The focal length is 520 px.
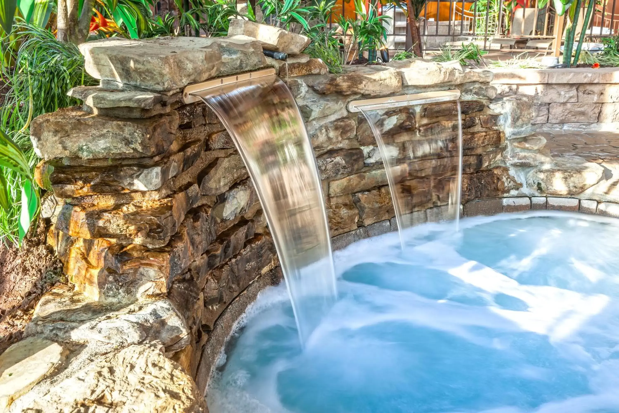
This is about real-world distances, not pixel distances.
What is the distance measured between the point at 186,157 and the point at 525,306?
2.31m

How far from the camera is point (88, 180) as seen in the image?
2.34 metres

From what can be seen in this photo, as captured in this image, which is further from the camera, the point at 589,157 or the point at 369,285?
the point at 589,157

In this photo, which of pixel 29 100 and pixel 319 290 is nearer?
pixel 29 100

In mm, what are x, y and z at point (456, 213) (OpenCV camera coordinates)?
(1276, 60, 4516)

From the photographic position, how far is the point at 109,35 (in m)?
3.96

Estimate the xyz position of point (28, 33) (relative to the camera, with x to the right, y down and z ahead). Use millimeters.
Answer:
(-1565, -962, 2898)

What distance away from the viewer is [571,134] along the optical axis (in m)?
5.72

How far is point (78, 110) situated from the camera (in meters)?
2.46

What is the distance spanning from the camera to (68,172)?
2342 mm

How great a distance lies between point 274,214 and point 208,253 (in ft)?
1.39

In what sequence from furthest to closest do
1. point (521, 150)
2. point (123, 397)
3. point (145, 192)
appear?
point (521, 150) → point (145, 192) → point (123, 397)

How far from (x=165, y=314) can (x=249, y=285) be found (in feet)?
3.69

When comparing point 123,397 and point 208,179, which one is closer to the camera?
point 123,397

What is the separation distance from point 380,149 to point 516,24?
8857mm

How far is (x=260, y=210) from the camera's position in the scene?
11.5 feet

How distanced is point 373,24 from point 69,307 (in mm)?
3542

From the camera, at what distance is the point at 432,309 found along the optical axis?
3318 millimetres

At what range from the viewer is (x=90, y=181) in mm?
2342

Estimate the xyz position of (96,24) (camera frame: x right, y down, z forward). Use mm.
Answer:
(-1650, -1412, 4023)

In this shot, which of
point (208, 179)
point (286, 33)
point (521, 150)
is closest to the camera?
point (208, 179)

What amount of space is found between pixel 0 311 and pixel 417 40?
492cm

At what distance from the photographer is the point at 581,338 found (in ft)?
9.91
